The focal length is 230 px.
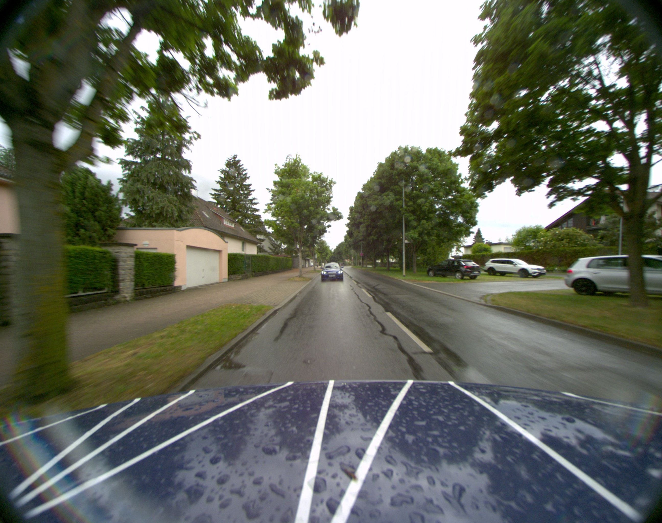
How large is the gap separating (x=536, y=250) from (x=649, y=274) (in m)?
29.1

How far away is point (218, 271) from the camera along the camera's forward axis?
16971mm

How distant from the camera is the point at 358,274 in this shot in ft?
81.4

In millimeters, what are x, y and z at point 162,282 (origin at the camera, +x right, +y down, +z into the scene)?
(-7577, 799, 10362)

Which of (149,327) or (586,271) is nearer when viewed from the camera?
(149,327)

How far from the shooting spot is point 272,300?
380 inches

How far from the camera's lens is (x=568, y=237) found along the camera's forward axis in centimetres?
2799

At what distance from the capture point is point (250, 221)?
158 ft

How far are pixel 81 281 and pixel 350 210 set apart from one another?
29260 mm

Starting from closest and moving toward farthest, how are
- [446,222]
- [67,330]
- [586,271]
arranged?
[67,330]
[586,271]
[446,222]

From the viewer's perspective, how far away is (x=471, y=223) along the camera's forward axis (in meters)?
21.5

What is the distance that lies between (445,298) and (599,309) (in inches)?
161

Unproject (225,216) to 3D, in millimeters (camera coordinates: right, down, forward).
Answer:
(-13979, -6183, 30310)

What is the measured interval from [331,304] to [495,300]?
5.86 meters

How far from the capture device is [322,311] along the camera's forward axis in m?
7.77

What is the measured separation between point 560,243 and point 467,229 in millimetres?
16479

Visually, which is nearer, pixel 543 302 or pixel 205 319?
pixel 205 319

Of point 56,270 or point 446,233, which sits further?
point 446,233

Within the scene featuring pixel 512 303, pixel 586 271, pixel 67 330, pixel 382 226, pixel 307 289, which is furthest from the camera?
pixel 382 226

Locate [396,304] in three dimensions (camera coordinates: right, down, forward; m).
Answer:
(2.31, 1.46, 8.35)

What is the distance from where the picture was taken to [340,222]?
2141 centimetres

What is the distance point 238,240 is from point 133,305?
80.4ft

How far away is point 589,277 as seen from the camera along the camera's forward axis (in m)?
8.50
